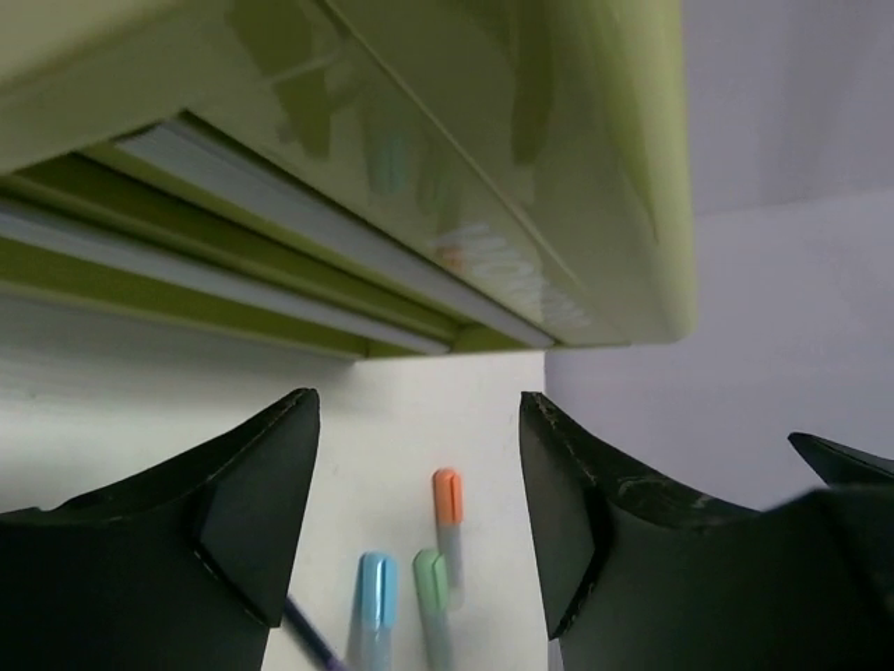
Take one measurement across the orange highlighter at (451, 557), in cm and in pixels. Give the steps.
Actual size ≈ 12.7 cm
Edge pixels: (446, 468), (454, 608)
Size in pixels = √((454 − 446)² + (608 − 468)²) = 140 px
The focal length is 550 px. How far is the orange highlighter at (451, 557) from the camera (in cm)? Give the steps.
Depth = focal length × actual size ÷ size in pixels = 550 × 12.7 ÷ 140 = 49.9 cm
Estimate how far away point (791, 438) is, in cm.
31.4
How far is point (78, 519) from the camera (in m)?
0.060
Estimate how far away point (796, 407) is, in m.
0.725
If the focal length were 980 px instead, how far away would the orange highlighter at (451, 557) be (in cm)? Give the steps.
Depth = focal length × actual size ÷ size in pixels = 980 × 12.7 ÷ 140 = 88.9 cm
